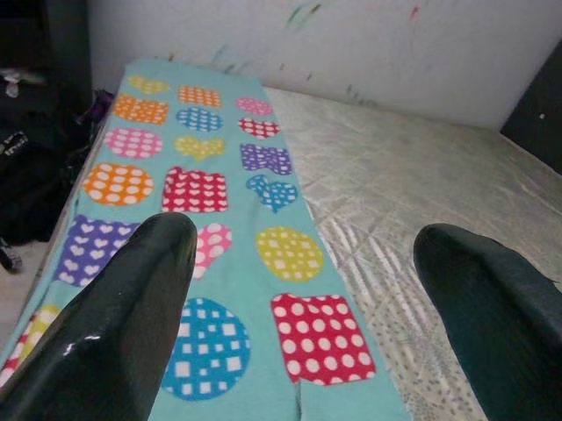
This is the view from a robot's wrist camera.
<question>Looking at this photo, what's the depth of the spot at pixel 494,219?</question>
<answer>99.9 cm</answer>
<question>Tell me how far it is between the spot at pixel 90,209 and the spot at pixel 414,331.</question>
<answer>58.6 cm</answer>
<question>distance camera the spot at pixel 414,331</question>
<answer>58.7 cm</answer>
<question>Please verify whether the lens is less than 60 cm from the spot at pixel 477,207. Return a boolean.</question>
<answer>false</answer>
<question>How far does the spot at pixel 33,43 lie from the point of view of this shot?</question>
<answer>88.5 cm</answer>
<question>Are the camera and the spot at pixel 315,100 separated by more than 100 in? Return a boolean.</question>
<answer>false</answer>
